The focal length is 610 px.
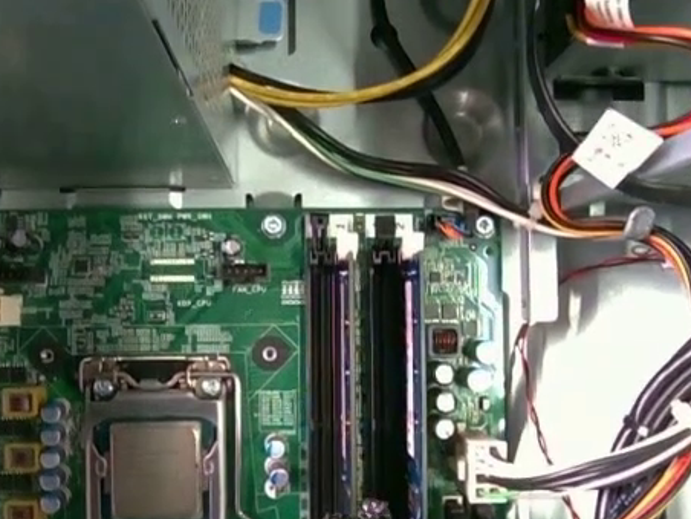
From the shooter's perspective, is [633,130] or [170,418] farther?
[170,418]

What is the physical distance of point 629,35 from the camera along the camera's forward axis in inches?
6.28

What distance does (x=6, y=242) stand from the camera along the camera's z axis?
0.197 metres

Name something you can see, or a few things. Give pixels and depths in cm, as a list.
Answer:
- green motherboard (133, 280): 20.2 cm

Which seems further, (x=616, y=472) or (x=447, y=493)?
(x=447, y=493)

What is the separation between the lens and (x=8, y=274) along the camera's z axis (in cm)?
19.5

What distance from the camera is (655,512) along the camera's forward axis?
155 millimetres

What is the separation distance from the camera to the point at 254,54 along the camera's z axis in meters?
0.224

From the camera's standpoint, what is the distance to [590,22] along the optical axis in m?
0.170

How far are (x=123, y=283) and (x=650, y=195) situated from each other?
159 mm

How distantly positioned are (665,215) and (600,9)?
0.072 m

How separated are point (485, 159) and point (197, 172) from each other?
0.104 metres

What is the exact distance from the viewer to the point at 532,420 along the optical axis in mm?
204

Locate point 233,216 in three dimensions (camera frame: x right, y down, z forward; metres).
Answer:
(-0.038, -0.014, 0.207)

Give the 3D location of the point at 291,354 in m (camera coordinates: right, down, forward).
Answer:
(-0.019, 0.032, 0.204)

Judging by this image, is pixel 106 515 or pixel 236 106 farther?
pixel 236 106

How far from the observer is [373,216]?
21.0 cm
